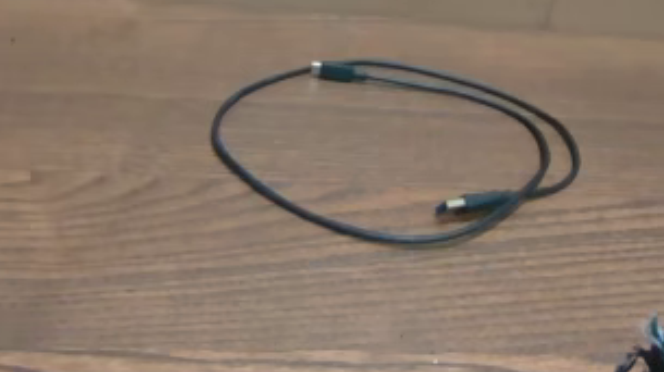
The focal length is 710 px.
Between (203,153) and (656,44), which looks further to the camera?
(656,44)

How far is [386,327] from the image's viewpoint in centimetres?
33.1

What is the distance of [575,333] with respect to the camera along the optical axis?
0.34m

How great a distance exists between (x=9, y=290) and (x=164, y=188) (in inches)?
3.95

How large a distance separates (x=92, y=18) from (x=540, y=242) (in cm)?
37.9

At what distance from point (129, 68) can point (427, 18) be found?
0.28m

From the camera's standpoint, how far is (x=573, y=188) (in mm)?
442

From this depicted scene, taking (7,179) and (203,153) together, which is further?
(203,153)

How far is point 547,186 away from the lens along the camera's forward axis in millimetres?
441

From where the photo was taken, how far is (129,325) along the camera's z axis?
0.31m

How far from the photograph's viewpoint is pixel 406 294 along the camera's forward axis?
0.35 m

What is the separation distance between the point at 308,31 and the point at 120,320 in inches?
13.18

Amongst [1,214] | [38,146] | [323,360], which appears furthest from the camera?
[38,146]

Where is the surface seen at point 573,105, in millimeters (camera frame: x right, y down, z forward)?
(181, -61, 533)

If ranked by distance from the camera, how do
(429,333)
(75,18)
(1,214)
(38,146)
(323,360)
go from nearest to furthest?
(323,360), (429,333), (1,214), (38,146), (75,18)

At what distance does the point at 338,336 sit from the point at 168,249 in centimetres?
9.5

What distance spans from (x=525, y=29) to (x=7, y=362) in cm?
52.1

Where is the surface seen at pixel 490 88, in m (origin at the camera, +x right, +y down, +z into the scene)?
(0.121, -0.075, 0.538)

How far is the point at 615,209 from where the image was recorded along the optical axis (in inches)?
16.98

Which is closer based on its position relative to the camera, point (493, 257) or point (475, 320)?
point (475, 320)

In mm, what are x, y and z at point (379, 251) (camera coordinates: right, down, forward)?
(25, 33, 373)

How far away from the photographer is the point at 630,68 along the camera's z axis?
1.979 ft

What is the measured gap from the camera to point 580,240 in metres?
0.40
